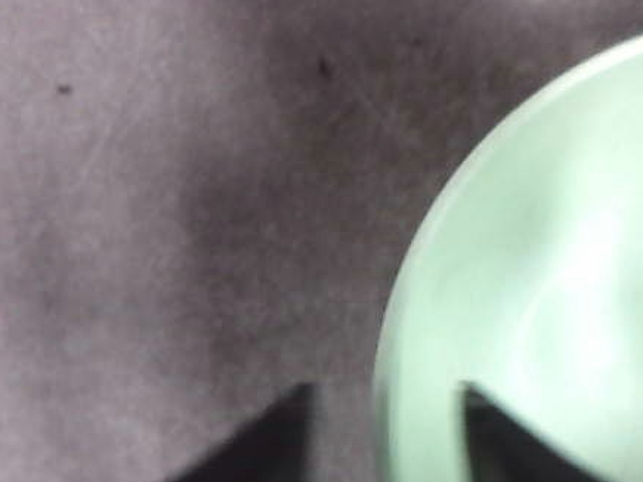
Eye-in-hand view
Straight-line distance, gripper fingertips to the green bowl at (630, 263)?
[A] 9.2 cm
[B] 17.8 cm
[C] 4.8 cm
A
